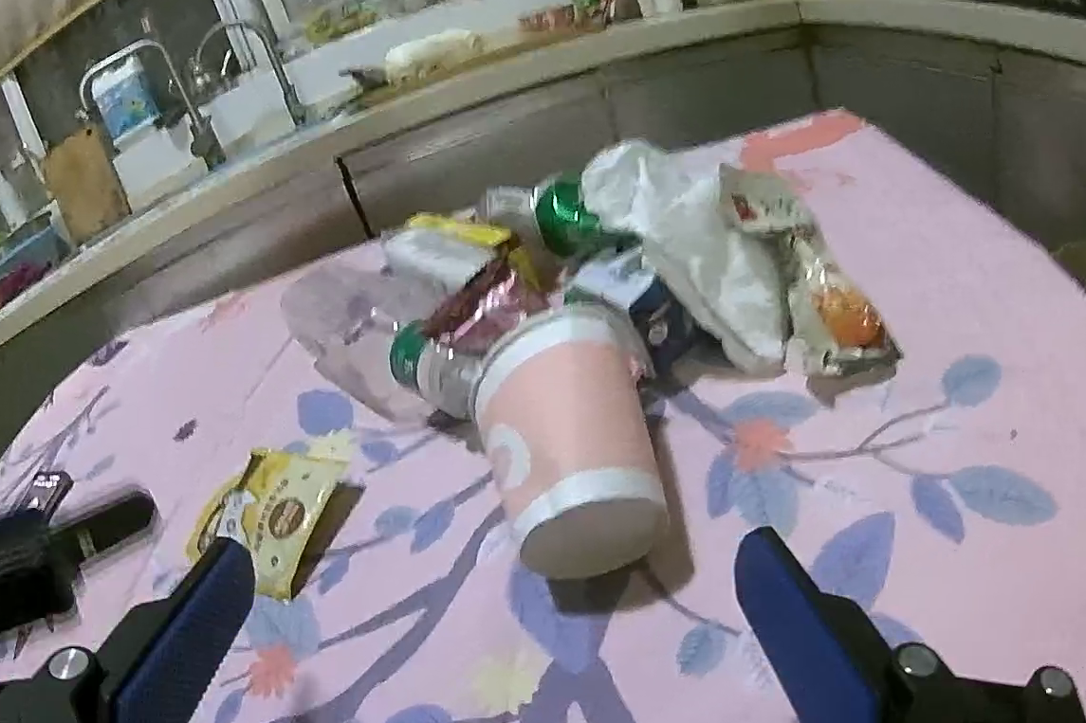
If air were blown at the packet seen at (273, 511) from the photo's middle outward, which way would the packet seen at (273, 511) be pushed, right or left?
Left

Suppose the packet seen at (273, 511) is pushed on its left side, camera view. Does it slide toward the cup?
Yes

